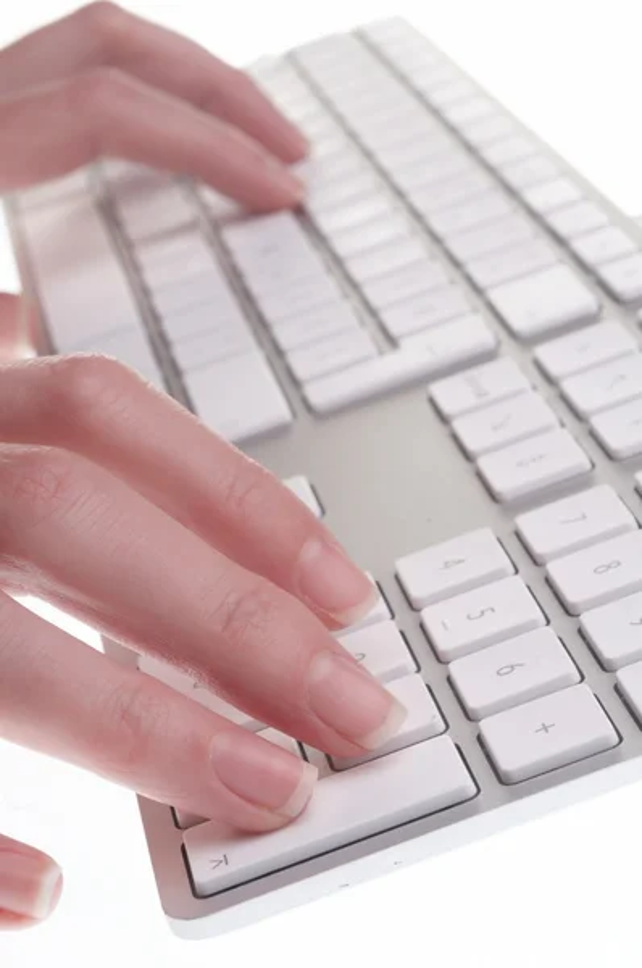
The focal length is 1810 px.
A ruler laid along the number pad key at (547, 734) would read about 0.5 inches.
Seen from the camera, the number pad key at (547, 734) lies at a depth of 8.1 inches.
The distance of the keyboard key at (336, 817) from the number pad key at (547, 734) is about 1.0 inches.
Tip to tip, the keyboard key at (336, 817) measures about 1.3 inches.
